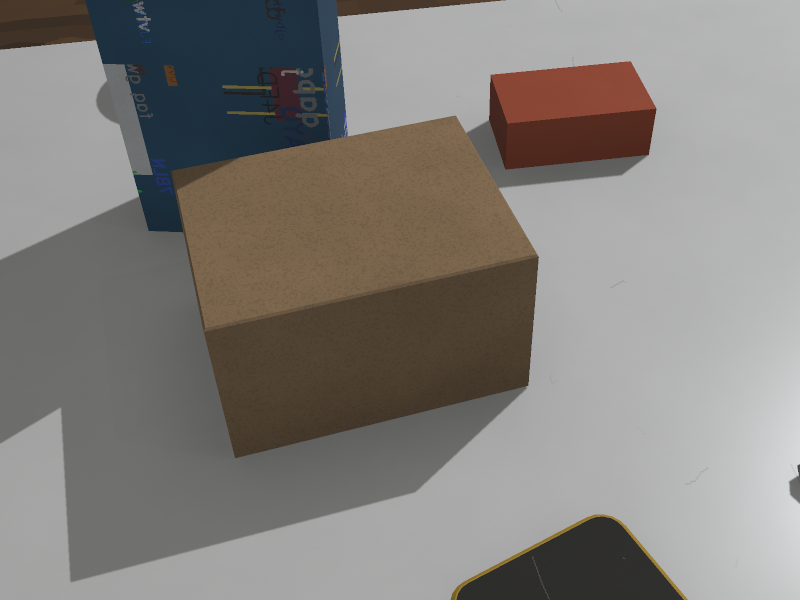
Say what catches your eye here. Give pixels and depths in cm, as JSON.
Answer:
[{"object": "block", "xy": [570, 115], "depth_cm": 48.1}]

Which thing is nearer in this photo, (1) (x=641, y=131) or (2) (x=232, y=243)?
(2) (x=232, y=243)

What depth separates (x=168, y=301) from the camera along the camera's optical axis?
1.438 feet

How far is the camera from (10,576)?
34.3 centimetres

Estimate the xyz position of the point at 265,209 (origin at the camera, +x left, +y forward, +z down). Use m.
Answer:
(0.050, 0.371, -0.033)

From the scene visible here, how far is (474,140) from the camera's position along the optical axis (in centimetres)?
51.6

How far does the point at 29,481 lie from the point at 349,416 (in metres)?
0.121

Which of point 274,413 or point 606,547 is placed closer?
point 606,547

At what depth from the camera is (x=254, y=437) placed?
370 millimetres

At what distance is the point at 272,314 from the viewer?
1.087 ft

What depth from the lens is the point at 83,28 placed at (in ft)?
6.310

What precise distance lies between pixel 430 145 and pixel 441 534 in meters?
0.150

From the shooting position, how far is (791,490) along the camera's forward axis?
1.170 feet

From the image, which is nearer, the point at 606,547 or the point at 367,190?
the point at 606,547

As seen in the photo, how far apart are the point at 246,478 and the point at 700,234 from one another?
23.3 cm

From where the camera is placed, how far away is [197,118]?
424 millimetres

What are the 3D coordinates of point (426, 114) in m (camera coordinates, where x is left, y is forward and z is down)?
(-0.014, 0.535, -0.099)

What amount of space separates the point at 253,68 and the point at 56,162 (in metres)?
0.164
